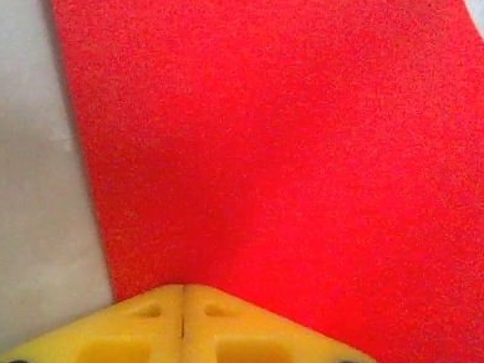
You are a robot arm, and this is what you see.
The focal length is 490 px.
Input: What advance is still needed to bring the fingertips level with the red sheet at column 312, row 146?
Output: 0.7 in
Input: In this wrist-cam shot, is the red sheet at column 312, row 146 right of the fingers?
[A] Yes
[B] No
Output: A
